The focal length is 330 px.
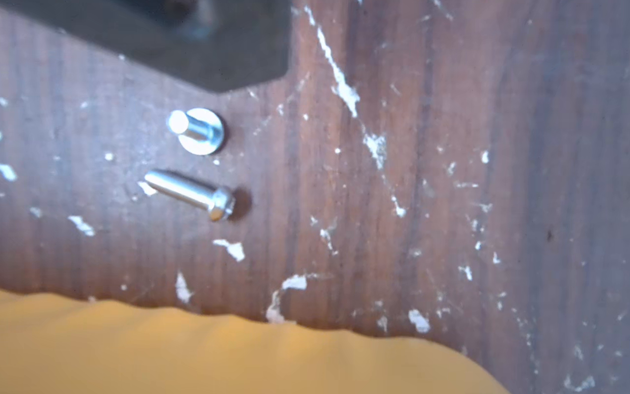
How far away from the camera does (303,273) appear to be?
0.098m

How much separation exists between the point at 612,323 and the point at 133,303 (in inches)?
5.76

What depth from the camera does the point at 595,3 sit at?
92 millimetres

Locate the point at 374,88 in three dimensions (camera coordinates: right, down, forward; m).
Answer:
(0.018, -0.029, 0.096)

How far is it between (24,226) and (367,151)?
0.099 metres

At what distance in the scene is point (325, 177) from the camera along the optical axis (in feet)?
0.320

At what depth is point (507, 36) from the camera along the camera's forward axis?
0.094 m

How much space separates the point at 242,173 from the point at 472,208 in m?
0.069

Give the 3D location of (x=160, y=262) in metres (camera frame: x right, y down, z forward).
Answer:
(-0.044, 0.018, 0.101)

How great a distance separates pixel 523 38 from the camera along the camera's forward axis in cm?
9.3

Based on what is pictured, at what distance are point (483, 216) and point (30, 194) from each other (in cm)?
13.1

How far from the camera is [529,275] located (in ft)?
0.307

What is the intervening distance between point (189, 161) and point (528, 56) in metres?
0.103

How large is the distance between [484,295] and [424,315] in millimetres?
20

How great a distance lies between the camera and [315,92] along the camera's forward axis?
0.098m

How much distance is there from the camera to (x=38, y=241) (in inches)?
4.07

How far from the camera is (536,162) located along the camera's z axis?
9.3 cm

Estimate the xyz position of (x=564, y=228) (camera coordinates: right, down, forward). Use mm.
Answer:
(77, 9, 93)
